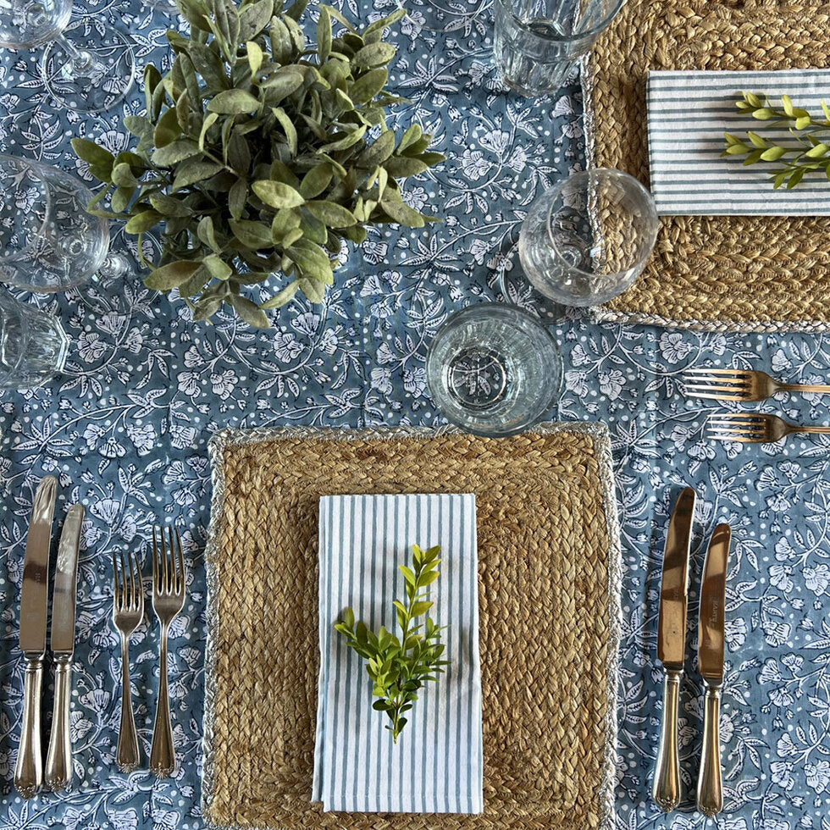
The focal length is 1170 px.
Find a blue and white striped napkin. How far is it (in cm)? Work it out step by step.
Position in the image: (345, 680)
Edges: (394, 497), (401, 810)
Span in the image = √((401 - 394)² + (810 - 497)²) = 313 px
Physical span ≈ 23.3 cm
Distance = focal length × physical span / span in the image = 1170 × 23.3 / 313 = 87.1 cm
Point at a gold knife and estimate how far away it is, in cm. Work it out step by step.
Position in the image: (672, 650)
Edges: (664, 810), (687, 487)
Span in the image = √((687 - 664)² + (810 - 487)²) = 324 px
Physical span ≈ 24.1 cm
Distance = focal length × physical span / span in the image = 1170 × 24.1 / 324 = 87.0 cm
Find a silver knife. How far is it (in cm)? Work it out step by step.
Position in the image: (35, 638)
Edges: (27, 798), (47, 475)
Span in the image = √((47 - 27)² + (798 - 475)²) = 324 px
Physical span ≈ 24.2 cm
Distance = focal length × physical span / span in the image = 1170 × 24.2 / 324 = 87.4 cm
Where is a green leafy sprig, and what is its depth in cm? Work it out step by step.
Position in the image: (404, 651)
Edges: (392, 739), (419, 548)
Span in the image = √((419 - 392)² + (739 - 548)²) = 193 px
Physical span ≈ 14.1 cm
Distance = focal length × physical span / span in the image = 1170 × 14.1 / 193 = 85.5 cm
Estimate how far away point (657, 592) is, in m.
0.886
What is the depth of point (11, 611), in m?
0.888
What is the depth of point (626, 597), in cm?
88.6
